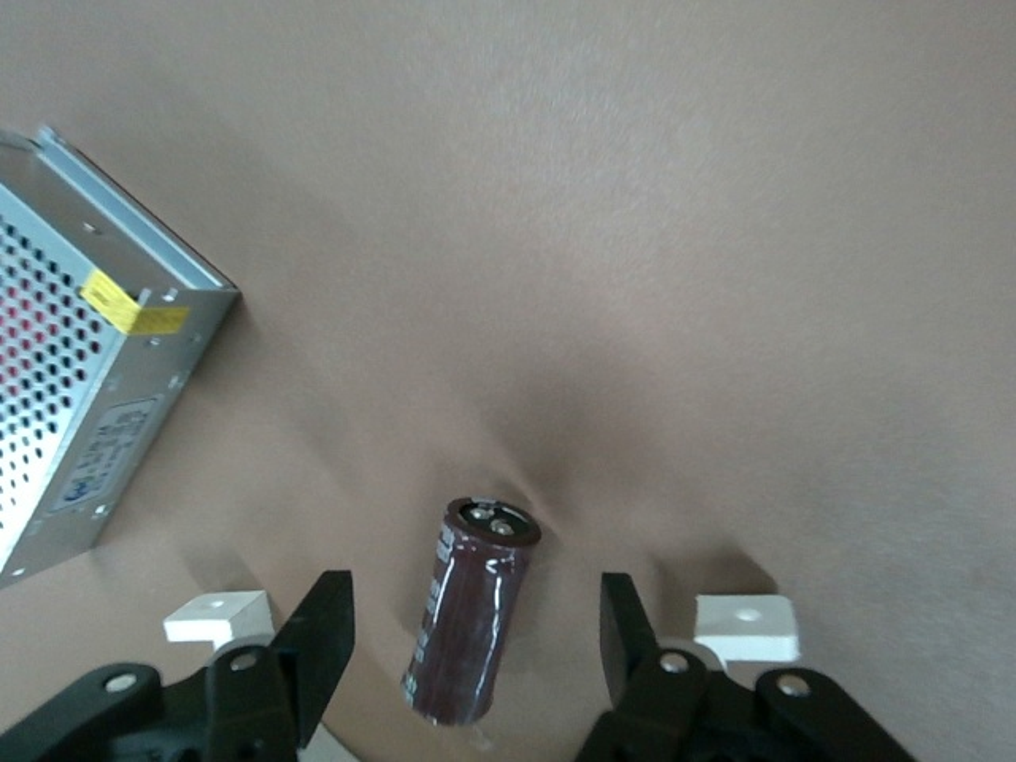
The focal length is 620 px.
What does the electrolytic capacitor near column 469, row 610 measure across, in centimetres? 2.3 cm.
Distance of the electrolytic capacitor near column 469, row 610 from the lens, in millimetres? 166 mm.
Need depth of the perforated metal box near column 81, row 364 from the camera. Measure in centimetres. 18.0 cm.
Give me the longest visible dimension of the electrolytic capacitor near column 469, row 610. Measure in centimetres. 6.4 cm.
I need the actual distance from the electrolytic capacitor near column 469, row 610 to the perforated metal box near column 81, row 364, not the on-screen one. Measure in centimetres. 13.4 cm.
